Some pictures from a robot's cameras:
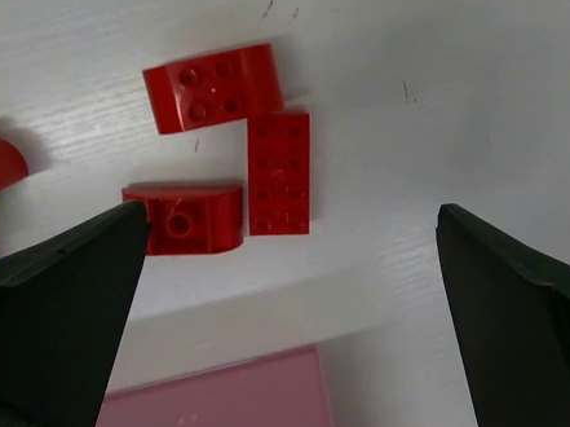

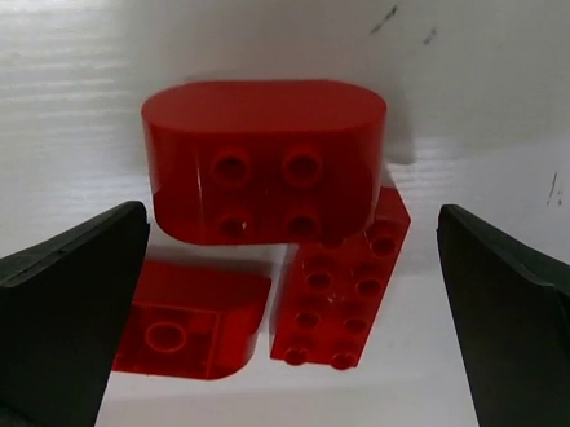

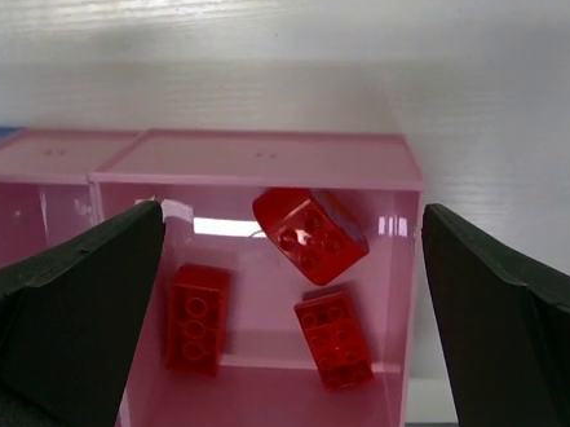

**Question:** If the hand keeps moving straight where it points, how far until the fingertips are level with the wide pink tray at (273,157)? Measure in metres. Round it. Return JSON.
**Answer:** {"result_m": 0.08}

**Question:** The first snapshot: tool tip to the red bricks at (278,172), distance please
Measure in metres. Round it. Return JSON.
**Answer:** {"result_m": 0.11}

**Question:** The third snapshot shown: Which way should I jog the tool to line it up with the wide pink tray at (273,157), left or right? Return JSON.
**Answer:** {"result": "left"}

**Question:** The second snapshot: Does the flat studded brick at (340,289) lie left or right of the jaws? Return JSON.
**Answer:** {"result": "right"}

